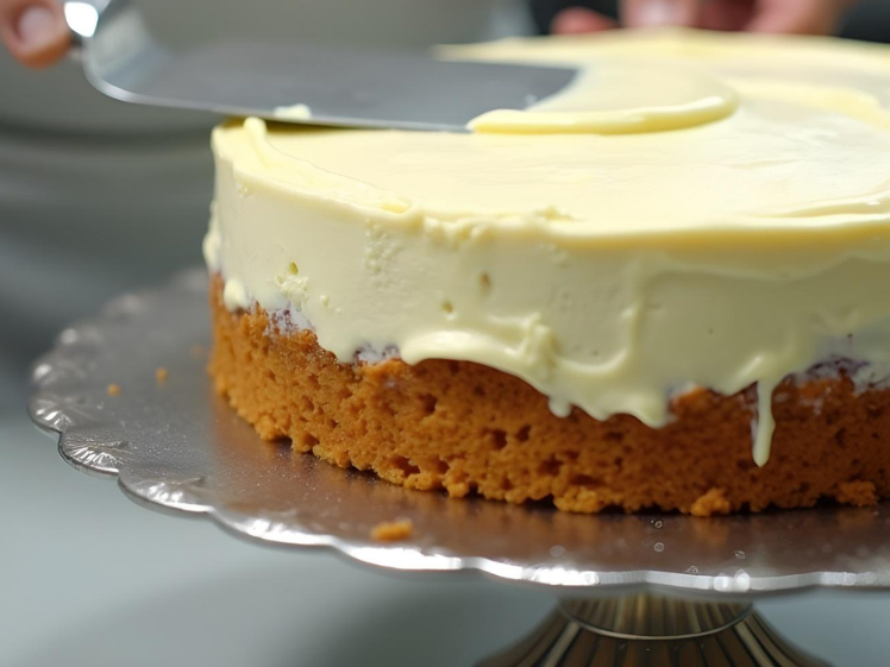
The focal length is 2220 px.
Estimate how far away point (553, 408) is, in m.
0.543
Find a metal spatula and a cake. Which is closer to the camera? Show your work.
Metal spatula: pixel (289, 74), depth ≈ 66.5 cm
Cake: pixel (677, 281), depth ≈ 53.0 cm
Comparison: 53.0 < 66.5
Answer: cake
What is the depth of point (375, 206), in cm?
55.6
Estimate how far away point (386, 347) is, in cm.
56.4
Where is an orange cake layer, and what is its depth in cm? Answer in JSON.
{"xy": [638, 453], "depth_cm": 54.2}
